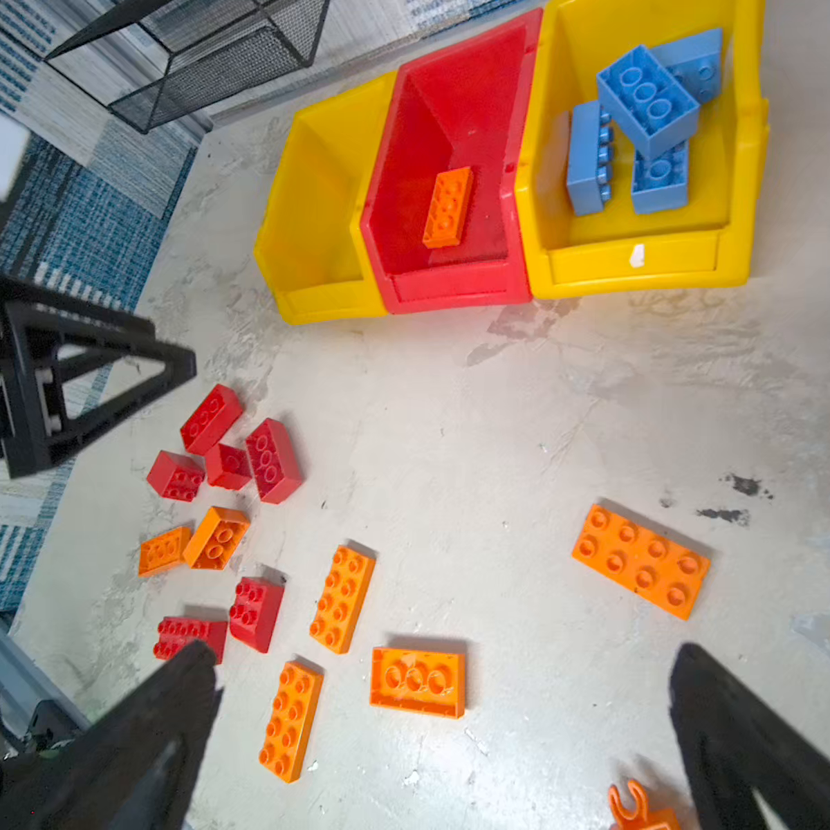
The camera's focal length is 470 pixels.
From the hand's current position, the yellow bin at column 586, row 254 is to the right.
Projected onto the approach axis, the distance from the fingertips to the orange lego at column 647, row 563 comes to 12.4 centimeters.
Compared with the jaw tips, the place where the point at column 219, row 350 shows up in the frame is higher.
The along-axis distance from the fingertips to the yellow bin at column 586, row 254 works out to 22.4 centimeters.
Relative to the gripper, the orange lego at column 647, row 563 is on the right.
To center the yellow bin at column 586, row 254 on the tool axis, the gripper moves 8.9 centimeters right and 3.9 centimeters up.
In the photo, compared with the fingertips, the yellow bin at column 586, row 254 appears higher.
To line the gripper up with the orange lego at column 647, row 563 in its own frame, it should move 11.1 centimeters right and 9.3 centimeters down.
